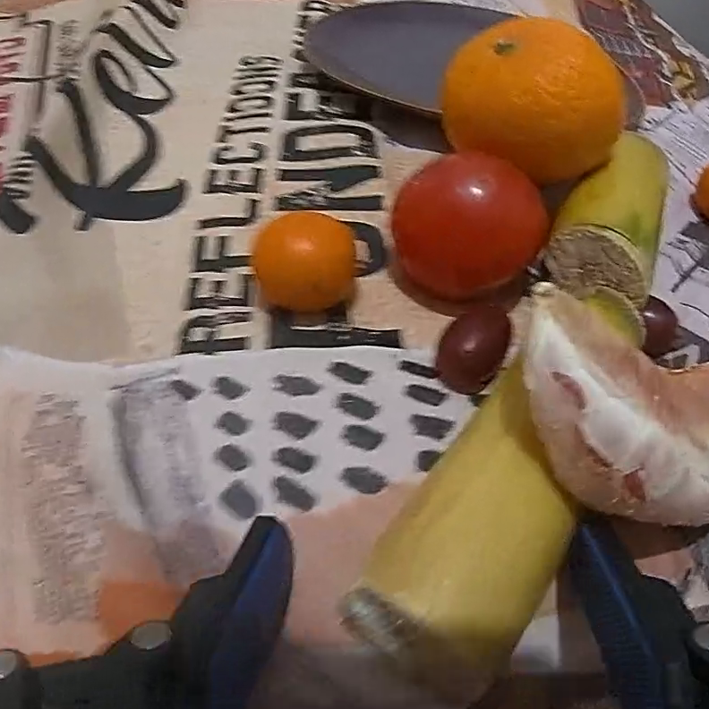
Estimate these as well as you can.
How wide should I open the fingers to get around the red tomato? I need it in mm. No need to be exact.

About 49mm.

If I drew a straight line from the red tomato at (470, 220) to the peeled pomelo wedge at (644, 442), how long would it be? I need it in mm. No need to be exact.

About 89mm.

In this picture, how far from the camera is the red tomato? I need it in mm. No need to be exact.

About 156mm.

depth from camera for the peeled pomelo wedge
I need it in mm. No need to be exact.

About 97mm.

